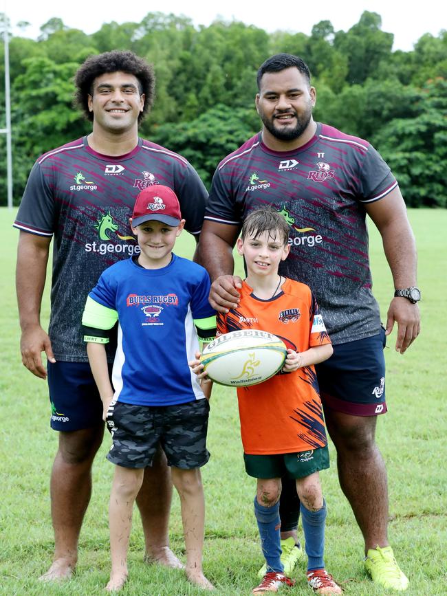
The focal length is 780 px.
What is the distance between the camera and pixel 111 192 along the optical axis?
375 cm

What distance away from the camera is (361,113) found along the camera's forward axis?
53.4m

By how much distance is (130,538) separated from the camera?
4324 mm

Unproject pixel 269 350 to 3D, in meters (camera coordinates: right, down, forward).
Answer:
(0.19, 0.22, 3.32)

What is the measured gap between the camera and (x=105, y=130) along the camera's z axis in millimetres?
3775

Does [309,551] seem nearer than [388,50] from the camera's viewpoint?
Yes

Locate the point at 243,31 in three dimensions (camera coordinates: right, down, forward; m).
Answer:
(1.79, -23.55, 68.81)

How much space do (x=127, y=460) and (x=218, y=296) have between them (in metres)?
0.84

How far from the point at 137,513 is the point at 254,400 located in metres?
1.67

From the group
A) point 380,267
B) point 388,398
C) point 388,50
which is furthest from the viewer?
point 388,50

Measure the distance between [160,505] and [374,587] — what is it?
1.16 m

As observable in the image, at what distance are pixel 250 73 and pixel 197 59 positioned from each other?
541 cm

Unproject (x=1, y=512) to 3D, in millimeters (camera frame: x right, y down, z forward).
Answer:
(-1301, 1259, 4574)

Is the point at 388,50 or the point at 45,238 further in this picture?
the point at 388,50

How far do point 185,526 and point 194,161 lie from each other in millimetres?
49398

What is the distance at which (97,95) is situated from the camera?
3797 mm

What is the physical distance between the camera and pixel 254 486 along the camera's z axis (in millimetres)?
5035

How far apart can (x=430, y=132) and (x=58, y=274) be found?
163 ft

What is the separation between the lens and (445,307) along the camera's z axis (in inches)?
459

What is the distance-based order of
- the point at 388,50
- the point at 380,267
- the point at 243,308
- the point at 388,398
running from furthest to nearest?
the point at 388,50 → the point at 380,267 → the point at 388,398 → the point at 243,308

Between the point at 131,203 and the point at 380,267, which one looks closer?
the point at 131,203

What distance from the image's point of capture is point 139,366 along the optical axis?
3488mm

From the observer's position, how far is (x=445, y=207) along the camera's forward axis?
47.5 meters
